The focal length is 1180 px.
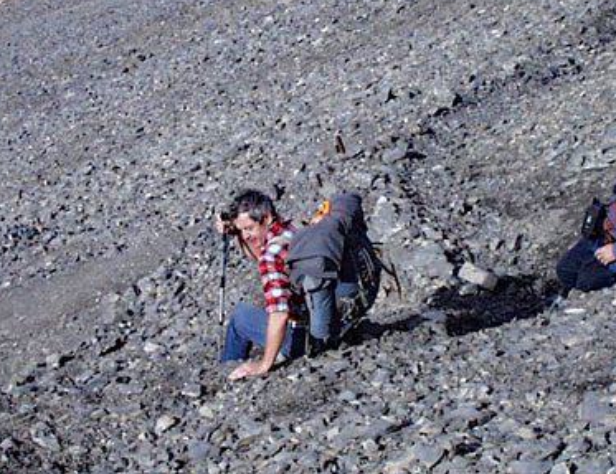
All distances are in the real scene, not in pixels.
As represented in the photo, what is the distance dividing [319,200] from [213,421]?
3924mm

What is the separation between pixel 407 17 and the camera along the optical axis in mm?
17008

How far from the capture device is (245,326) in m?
8.64

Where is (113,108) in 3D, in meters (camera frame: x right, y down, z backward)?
(-2.77, -1.83, -17.00)

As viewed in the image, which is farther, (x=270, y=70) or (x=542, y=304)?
(x=270, y=70)

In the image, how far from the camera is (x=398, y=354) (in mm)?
8347

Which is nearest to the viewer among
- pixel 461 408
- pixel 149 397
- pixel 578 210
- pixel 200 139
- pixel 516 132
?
pixel 461 408

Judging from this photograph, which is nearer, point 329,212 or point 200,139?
point 329,212

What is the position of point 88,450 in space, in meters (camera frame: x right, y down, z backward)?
(-1.49, 1.45, -8.06)

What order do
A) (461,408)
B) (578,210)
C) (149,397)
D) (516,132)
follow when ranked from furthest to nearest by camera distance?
(516,132) → (578,210) → (149,397) → (461,408)

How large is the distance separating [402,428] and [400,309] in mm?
2171

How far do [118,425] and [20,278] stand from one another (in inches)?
163

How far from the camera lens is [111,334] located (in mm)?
10247

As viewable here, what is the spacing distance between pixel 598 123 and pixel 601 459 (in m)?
6.33

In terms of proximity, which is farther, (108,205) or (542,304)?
(108,205)

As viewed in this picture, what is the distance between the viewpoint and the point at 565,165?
1121cm

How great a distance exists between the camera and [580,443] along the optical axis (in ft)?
21.2

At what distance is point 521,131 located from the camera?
12323mm

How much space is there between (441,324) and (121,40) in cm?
1301

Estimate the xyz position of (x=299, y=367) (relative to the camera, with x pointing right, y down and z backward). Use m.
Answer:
(-0.06, 0.93, -8.37)

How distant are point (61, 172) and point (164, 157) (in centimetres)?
149

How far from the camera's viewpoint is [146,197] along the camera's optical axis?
13.3 meters

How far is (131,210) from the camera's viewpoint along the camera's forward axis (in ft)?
42.7
